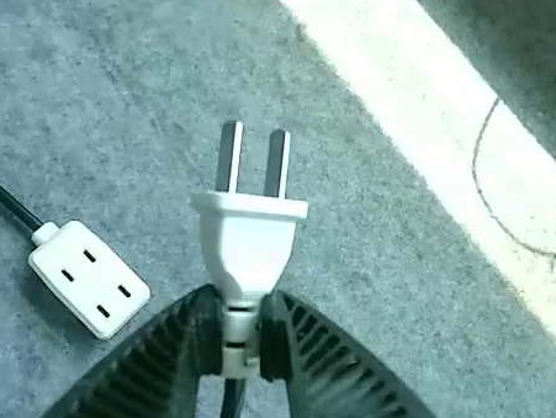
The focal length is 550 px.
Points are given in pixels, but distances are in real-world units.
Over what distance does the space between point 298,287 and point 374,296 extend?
41 mm

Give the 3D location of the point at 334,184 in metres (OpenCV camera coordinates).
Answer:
(0.031, -0.013, 0.300)

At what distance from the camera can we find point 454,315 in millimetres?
298

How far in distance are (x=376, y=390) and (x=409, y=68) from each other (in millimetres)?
271

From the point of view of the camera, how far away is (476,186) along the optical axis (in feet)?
1.06

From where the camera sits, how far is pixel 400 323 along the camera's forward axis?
0.949 ft

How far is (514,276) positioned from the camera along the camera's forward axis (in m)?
0.31

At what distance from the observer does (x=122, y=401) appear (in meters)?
0.09

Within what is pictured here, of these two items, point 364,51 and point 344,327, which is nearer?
point 344,327

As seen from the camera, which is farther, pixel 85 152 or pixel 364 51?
pixel 364 51

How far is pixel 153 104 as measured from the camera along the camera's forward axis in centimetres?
28.6

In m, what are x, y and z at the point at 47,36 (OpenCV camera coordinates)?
(-0.116, -0.087, 0.281)

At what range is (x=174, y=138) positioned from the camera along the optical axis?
28.5 centimetres

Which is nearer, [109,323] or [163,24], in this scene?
[109,323]

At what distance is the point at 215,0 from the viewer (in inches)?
12.17

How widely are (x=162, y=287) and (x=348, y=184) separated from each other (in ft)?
0.37

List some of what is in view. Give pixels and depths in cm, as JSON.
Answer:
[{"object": "grey carpet", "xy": [392, 305], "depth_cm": 29.1}, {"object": "white two-prong plug", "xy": [249, 225], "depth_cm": 12.7}, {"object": "white outlet socket", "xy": [89, 279], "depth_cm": 24.0}]

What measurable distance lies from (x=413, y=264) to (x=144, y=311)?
141mm
